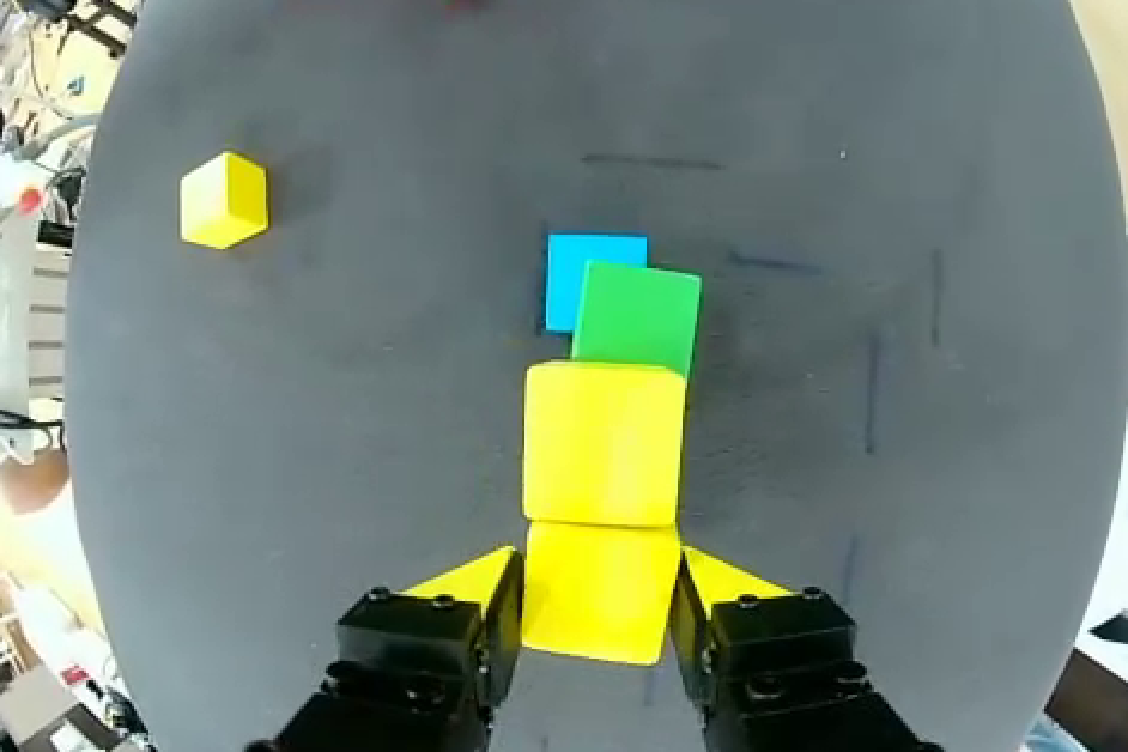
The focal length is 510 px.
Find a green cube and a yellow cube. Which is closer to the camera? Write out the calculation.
Green cube: at (638, 314), depth ≈ 12.3 cm
Yellow cube: at (602, 422), depth ≈ 9.3 cm
Comparison: 9.3 < 12.3
Closer: yellow cube
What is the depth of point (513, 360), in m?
0.182
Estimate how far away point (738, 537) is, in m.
0.185
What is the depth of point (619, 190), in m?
0.179
